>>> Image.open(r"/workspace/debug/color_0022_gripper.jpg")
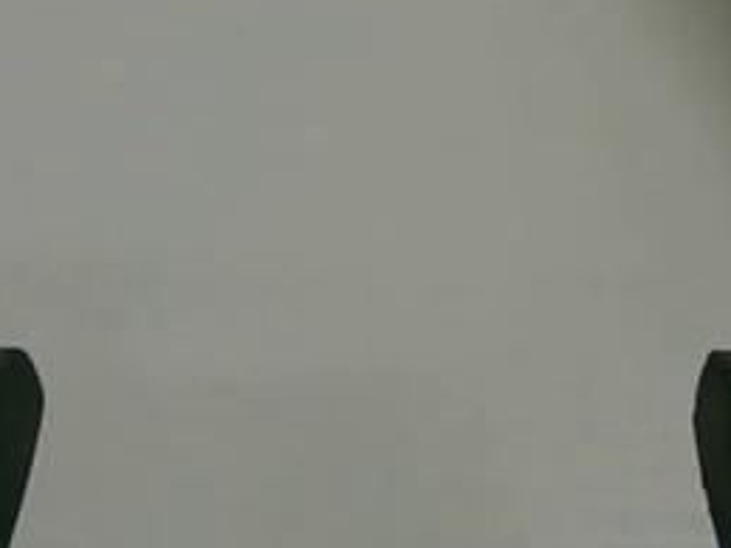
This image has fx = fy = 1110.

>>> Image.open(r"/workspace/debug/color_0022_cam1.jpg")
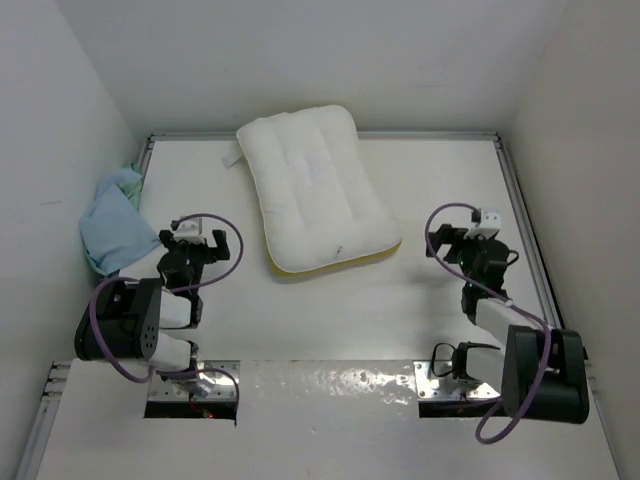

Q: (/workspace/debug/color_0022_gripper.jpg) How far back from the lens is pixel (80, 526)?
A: I'd estimate 22.7 centimeters.
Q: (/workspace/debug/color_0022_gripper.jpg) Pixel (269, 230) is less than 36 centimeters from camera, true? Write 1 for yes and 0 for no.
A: 1
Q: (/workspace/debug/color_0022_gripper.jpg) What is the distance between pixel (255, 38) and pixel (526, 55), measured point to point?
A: Around 7.3 centimeters.
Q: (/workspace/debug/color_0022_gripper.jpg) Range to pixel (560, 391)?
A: It's roughly 23.8 centimeters from the lens.
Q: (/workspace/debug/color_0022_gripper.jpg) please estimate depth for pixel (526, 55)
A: Close to 29.0 centimeters.
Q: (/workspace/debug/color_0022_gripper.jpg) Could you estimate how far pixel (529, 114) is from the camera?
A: Its depth is about 27.9 centimeters.
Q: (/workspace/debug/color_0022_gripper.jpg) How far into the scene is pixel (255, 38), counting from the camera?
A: 29.7 centimeters or so.
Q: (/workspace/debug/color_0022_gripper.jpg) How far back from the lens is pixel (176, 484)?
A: It's 23.1 centimeters away.
